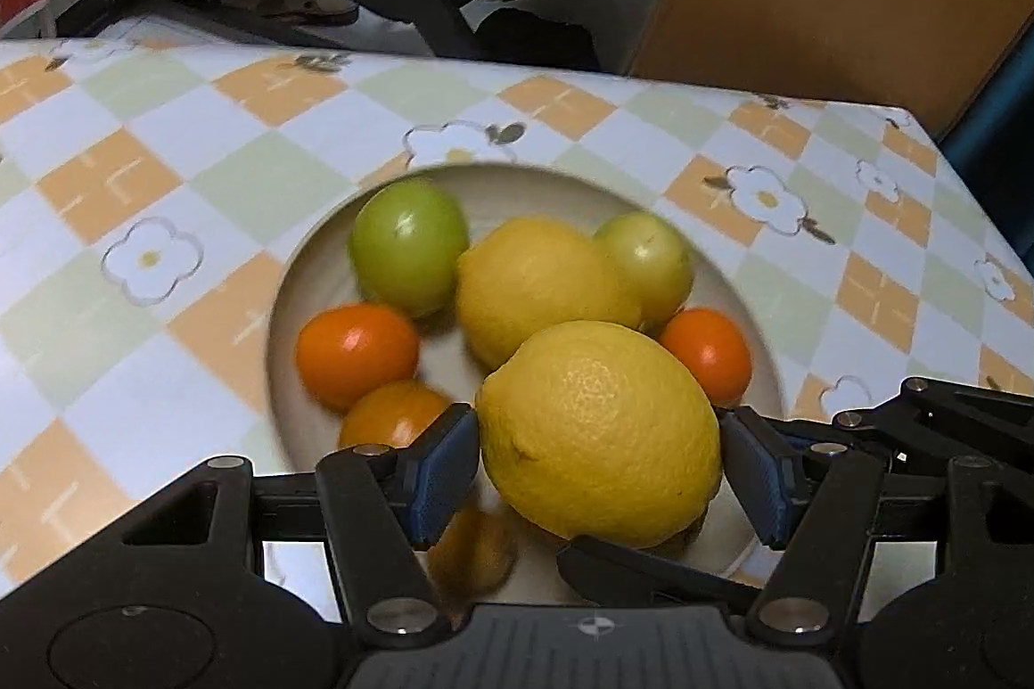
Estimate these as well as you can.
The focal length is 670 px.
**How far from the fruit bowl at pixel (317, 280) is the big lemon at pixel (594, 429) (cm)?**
About 13.5 cm.

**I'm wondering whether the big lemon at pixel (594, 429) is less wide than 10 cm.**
Yes.

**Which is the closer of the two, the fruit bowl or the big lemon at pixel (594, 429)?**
The big lemon.

